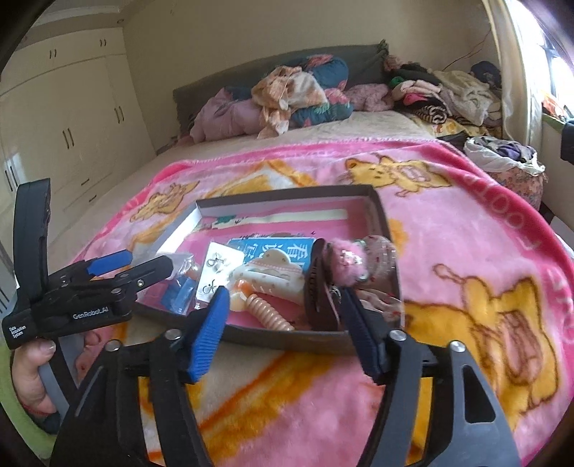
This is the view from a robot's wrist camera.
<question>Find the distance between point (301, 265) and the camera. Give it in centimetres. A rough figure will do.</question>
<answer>Maybe 24 centimetres.</answer>
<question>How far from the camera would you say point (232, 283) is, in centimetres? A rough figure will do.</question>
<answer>21 centimetres or so.</answer>
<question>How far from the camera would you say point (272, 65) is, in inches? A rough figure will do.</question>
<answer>60 inches or so.</answer>
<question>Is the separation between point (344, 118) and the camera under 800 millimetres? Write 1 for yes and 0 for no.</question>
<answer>0</answer>
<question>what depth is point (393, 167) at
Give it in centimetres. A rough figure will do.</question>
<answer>I'd estimate 42 centimetres.</answer>
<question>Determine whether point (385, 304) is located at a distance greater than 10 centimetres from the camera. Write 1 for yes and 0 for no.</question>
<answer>1</answer>
